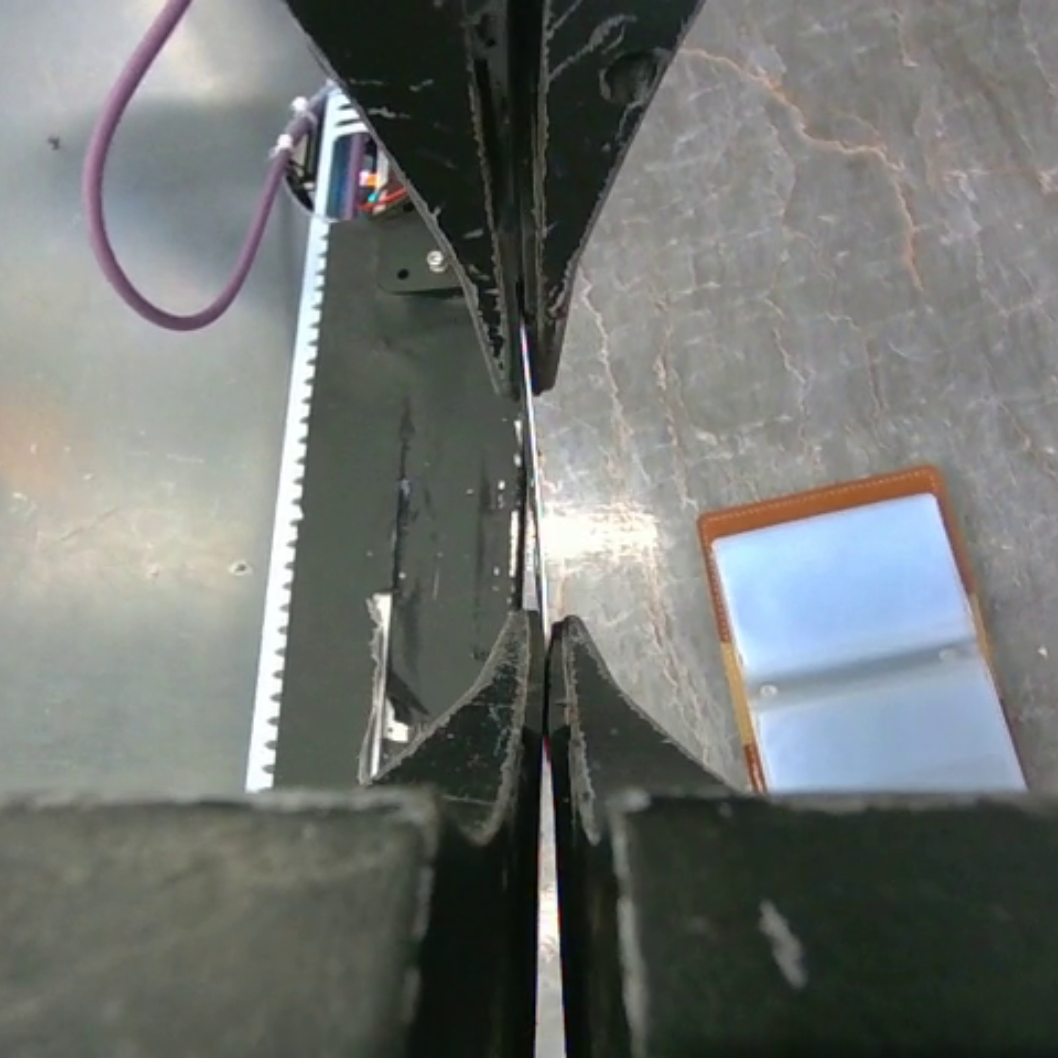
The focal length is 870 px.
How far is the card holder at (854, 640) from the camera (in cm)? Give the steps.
True size: about 10.3 cm
Opposite edges: (729, 680), (980, 625)
Size in pixels = sqrt((980 - 729)^2 + (680 - 625)^2) = 257 px
Depth = focal length * true size / size in pixels = 870 * 10.3 / 257 = 34.9 cm
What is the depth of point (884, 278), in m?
0.40
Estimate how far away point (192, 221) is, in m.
0.50
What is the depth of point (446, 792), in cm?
7.7
